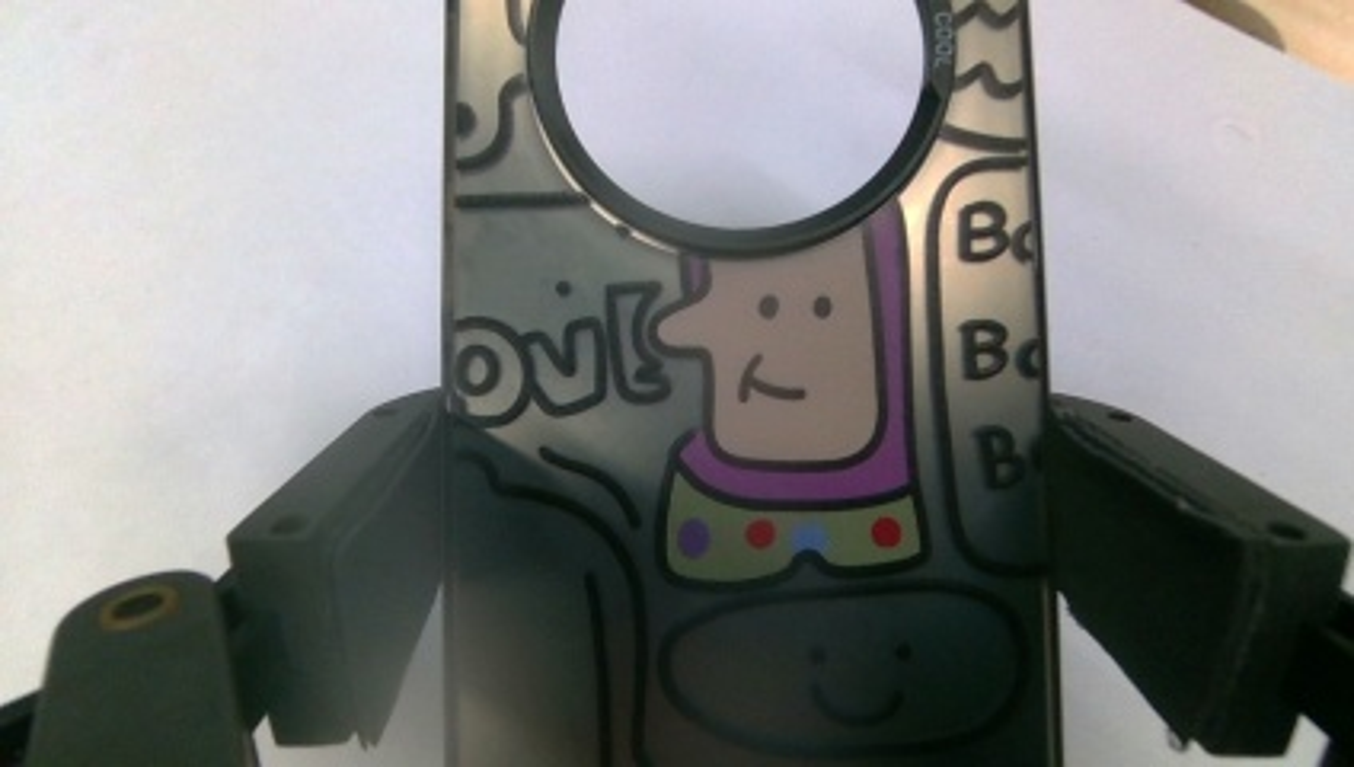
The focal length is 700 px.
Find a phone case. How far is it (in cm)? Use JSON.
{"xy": [748, 592], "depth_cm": 8.1}
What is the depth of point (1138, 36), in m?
0.188
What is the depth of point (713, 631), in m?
0.081
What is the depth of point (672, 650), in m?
0.081
